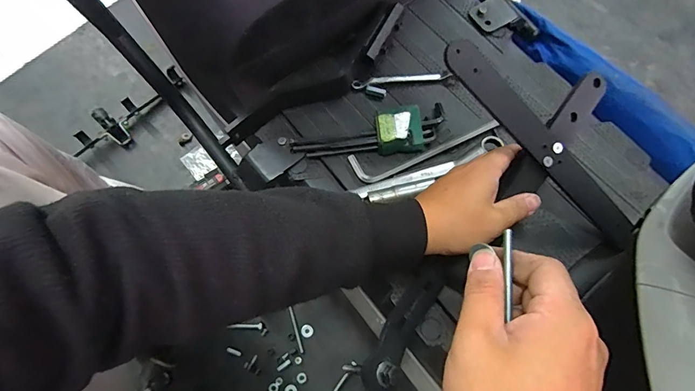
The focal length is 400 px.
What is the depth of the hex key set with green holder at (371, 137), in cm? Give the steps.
Edges: (290, 150), (443, 111)
True size across the line of sight ≈ 19.0 cm
Size in pixels = sqrt((443 - 290)^2 + (150 - 111)^2) = 158 px
Depth = focal length * true size / size in pixels = 400 * 19.0 / 158 = 48.1 cm
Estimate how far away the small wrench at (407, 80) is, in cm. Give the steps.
Edges: (350, 85), (451, 74)
True size across the line of sight ≈ 13.4 cm
Size in pixels = sqrt((451 - 350)^2 + (85 - 74)^2) = 102 px
Depth = focal length * true size / size in pixels = 400 * 13.4 / 102 = 52.5 cm
